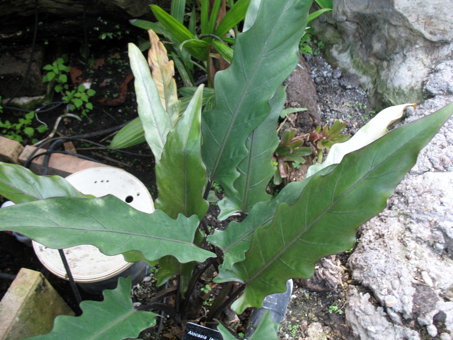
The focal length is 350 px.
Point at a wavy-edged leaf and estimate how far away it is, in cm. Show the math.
Location: (255, 164)
Edges: (223, 219), (284, 88)
Apparent size = √((284 − 223)² + (219 − 88)²) = 145 px
Physical size ≈ 22.1 cm
Distance from the camera = focal length × physical size ÷ apparent size = 350 × 22.1 ÷ 145 = 53.3 cm
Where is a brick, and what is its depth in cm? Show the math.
Location: (57, 163)
Edges: (19, 157), (113, 167)
Apparent size = √((113 − 19)² + (167 − 157)²) = 95 px
Physical size ≈ 21.0 cm
Distance from the camera = focal length × physical size ÷ apparent size = 350 × 21.0 ÷ 95 = 77.4 cm
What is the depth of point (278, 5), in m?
0.434
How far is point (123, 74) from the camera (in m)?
0.936
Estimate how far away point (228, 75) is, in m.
0.469
